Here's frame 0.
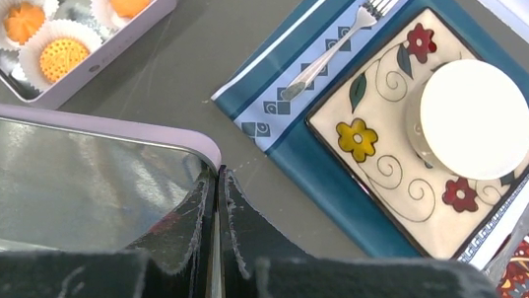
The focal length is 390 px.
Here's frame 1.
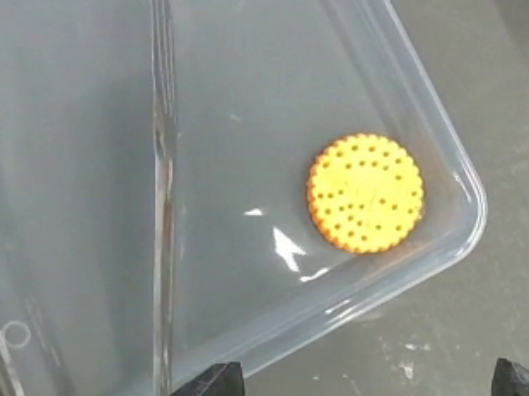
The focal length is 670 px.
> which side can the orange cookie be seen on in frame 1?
Right.
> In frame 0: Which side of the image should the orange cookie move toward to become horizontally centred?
Right.
